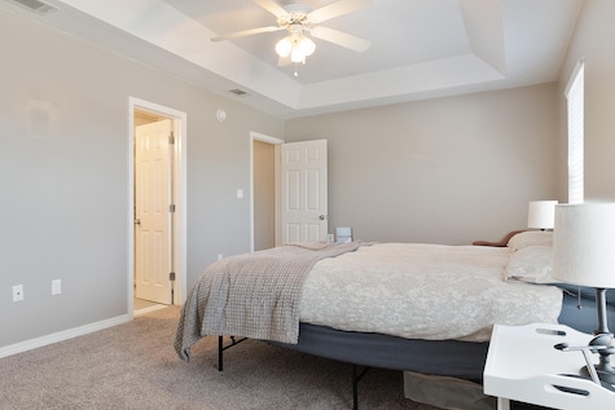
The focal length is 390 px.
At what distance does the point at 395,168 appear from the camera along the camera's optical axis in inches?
208

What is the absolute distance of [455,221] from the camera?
4956 mm

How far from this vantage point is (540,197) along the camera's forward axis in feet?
15.0

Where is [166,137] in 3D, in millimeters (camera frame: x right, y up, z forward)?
(-1553, 736, 4176)

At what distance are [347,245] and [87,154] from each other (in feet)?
7.67

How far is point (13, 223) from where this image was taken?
2.70m

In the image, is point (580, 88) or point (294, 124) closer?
point (580, 88)

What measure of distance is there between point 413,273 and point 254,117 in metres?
3.82

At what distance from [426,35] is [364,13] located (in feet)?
2.65

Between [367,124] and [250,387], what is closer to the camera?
[250,387]

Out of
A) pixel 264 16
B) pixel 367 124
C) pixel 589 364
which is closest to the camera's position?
pixel 589 364

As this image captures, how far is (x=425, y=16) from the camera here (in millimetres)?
3552

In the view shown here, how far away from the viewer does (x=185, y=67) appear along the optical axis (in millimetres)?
3814

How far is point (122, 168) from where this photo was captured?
11.5 feet

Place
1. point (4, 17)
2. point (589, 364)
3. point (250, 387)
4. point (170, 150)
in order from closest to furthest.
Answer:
point (589, 364), point (250, 387), point (4, 17), point (170, 150)

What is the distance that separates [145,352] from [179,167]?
6.69ft

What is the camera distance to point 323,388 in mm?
2268

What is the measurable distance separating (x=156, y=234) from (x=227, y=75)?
1.93 m

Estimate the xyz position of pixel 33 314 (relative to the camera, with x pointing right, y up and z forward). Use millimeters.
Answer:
(-2092, -838, 2806)

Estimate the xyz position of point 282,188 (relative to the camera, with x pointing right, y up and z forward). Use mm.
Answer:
(-384, 251, 5860)

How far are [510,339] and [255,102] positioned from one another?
14.1 feet

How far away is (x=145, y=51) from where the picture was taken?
11.2 ft
